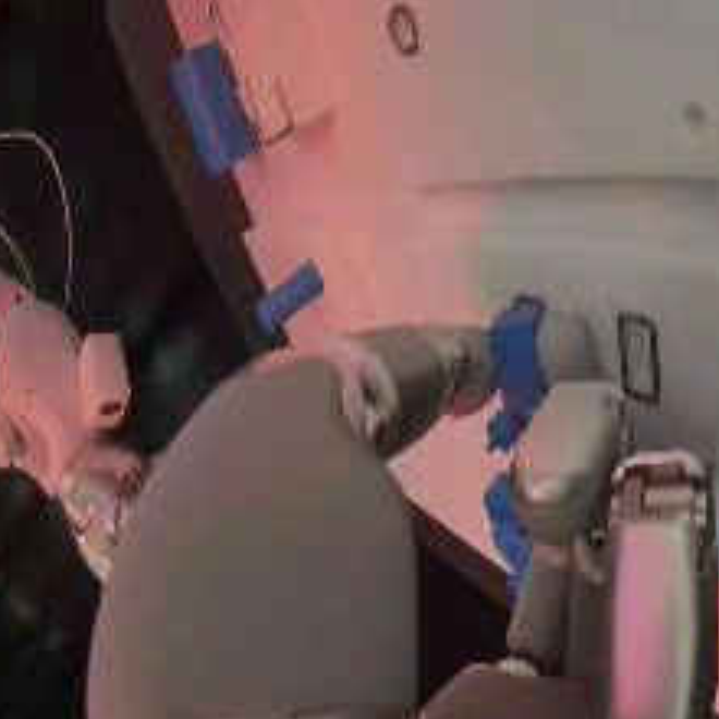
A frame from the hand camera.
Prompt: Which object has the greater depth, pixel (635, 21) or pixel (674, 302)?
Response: Looks like pixel (674, 302).

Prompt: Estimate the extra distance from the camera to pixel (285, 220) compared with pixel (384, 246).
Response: Pixel (285, 220) is farther by 0.085 m.

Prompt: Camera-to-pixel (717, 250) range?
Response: 0.075 m.

